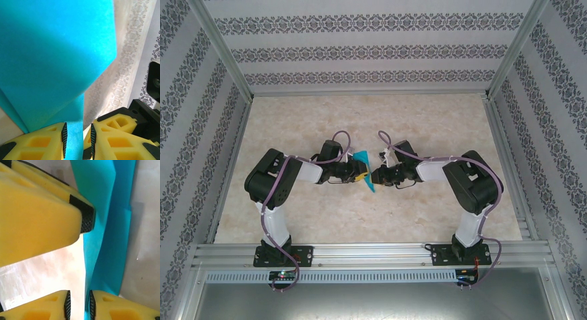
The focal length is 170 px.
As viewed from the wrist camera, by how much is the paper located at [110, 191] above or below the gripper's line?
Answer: up: 53mm
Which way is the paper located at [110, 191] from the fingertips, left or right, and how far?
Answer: right: 16mm
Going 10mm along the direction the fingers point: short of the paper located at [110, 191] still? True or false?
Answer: true
